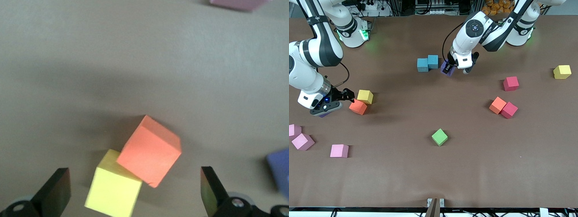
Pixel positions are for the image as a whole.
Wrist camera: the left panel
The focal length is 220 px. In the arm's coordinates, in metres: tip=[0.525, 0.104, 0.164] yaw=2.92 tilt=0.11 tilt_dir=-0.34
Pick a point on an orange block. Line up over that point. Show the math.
Orange block: pixel (149, 150)
Going straight down, the gripper lands at: (151, 125)
Gap right in the image ≈ -0.001 m
Gap up in the image ≈ -0.028 m
Image right, in the arm's axes = (cos(yaw), sin(yaw)) = (cos(2.92), sin(2.92)) = (-0.976, 0.220)
Image up, in the arm's axes = (-sin(yaw), cos(yaw)) = (-0.220, -0.976)
Move = gap right × image right + gap up × image up = -0.001 × (-0.976, 0.220) + (-0.028) × (-0.220, -0.976) = (0.007, 0.027) m
Goal = tip + move = (0.525, 0.104) + (0.007, 0.027) = (0.532, 0.131) m
Distance to move = √(0.007² + 0.027²) = 0.028 m
Lined up before moving (within 0.02 m)? 0.028 ≥ 0.02, so no
